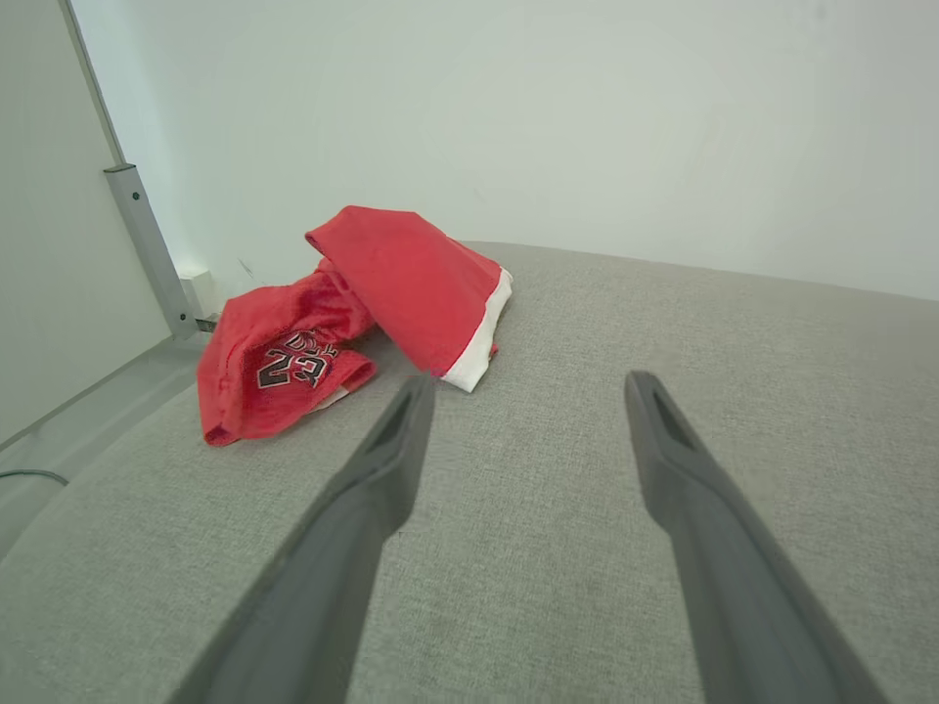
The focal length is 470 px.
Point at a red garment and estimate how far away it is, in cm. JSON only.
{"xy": [278, 370], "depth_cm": 29.0}
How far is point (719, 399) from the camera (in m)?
0.285
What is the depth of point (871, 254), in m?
0.581
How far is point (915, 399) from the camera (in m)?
0.285
